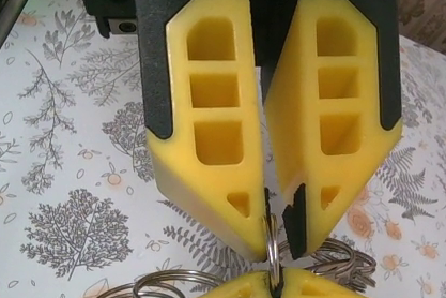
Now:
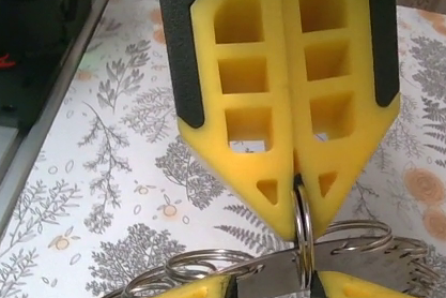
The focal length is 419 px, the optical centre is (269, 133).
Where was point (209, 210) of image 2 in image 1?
[153, 183]
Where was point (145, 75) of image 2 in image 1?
[97, 33]
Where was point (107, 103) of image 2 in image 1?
[53, 55]
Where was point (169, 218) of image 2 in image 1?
[113, 186]
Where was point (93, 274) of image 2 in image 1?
[29, 236]
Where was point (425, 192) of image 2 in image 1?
hidden
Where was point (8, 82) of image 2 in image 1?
out of view
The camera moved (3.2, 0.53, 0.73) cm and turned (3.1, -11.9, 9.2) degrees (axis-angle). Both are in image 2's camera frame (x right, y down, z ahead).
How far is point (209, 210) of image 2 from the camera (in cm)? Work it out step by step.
Same point in image 1: (153, 183)
Lens distortion: small
Without the rotation = (153, 183) rotated by (-3.1, 11.9, -9.2) degrees = (253, 215)
Shift in x = 253 - 209 = 44 px
Pixels from centre = 253 - 269 = -16 px
Depth = (focal length · move right - pixels from centre · move ahead) / shift = (419 · 3.2 - (-16) · 0.73) / 44 = (1340.8 - (-11.68)) / 44 = 1352.48 / 44 = 30.7 cm
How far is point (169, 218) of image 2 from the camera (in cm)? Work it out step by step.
Same point in image 1: (113, 186)
Lens distortion: small
Without the rotation = (113, 186) rotated by (-3.1, 11.9, -9.2) degrees = (217, 222)
Shift in x = 217 - 169 = 48 px
Pixels from centre = 217 - 269 = -52 px
Depth = (focal length · move right - pixels from centre · move ahead) / shift = (419 · 3.2 - (-52) · 0.73) / 48 = (1340.8 - (-37.96)) / 48 = 1378.76 / 48 = 28.7 cm
